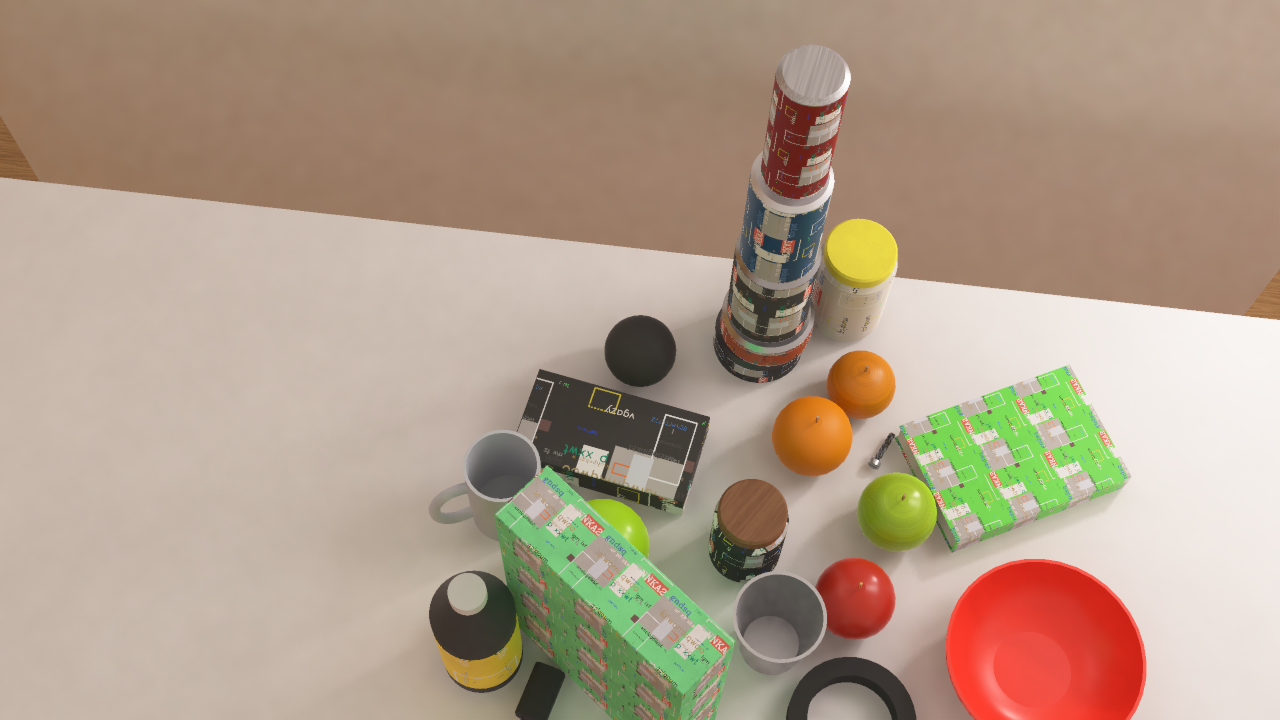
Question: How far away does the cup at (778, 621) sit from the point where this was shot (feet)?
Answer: Around 4.6 ft.

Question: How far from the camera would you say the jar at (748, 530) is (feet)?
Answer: Around 4.4 ft.

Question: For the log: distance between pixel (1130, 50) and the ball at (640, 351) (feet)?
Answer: Around 1.8 ft.

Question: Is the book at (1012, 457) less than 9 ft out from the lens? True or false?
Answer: True.

